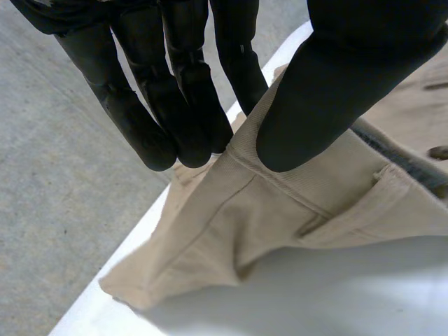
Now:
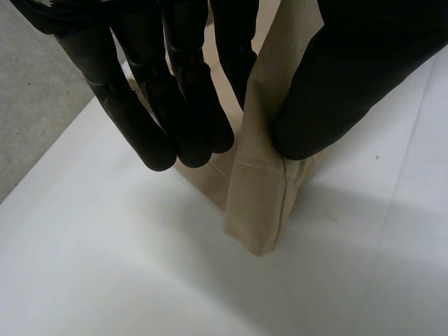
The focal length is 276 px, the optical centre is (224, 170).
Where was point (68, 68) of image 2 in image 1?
[146, 168]
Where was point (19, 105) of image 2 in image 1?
[108, 201]
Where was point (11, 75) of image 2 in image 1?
[105, 179]
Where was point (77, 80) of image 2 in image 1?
[152, 176]
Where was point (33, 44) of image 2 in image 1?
[122, 154]
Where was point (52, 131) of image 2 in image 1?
[131, 220]
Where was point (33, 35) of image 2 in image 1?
[122, 147]
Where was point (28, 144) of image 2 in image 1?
[112, 233]
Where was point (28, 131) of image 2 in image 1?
[113, 222]
